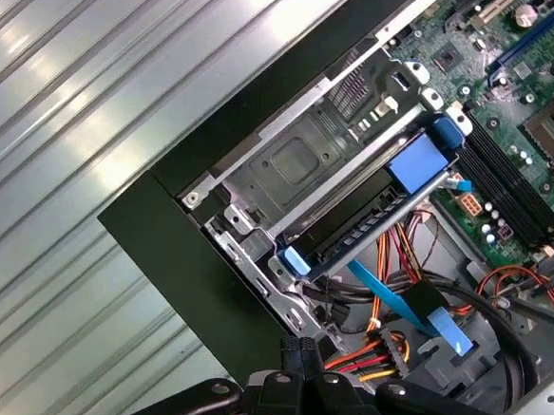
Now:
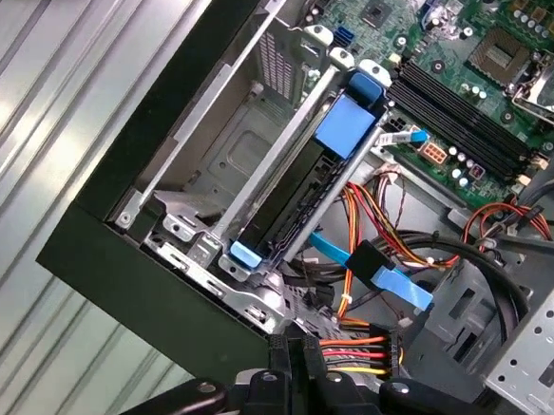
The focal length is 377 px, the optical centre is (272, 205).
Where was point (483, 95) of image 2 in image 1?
[529, 161]
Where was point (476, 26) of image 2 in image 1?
[538, 94]
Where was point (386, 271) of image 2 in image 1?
[443, 312]
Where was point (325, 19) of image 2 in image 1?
[399, 51]
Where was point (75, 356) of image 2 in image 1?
[74, 312]
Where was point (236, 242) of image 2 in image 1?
[290, 247]
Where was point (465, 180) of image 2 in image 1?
[492, 237]
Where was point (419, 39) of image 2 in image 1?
[482, 93]
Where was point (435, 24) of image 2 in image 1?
[502, 83]
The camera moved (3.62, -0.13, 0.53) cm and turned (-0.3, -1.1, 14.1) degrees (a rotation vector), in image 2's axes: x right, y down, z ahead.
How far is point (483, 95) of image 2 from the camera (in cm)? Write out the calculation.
In image 1: (529, 161)
Lens distortion: small
Corrected for the turn = (529, 161) rotated by (0.3, 1.1, -14.1) degrees = (521, 95)
Parallax in x = 521 - 483 = 38 px
Pixels from centre = 521 - 272 = 249 px
Depth = (focal length * move right - pixels from centre * move ahead) / parallax = (377 * 3.62 - 249 * 0.53) / 38 = (1364.74 - 131.97) / 38 = 1232.77 / 38 = 32.4 cm
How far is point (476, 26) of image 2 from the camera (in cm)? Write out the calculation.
In image 1: (538, 94)
Lens distortion: small
Corrected for the turn = (538, 94) rotated by (0.3, 1.1, -14.1) degrees = (513, 27)
Parallax in x = 513 - 476 = 37 px
Pixels from centre = 513 - 272 = 241 px
Depth = (focal length * move right - pixels from centre * move ahead) / parallax = (377 * 3.62 - 241 * 0.53) / 37 = (1364.74 - 127.73) / 37 = 1237.01 / 37 = 33.4 cm
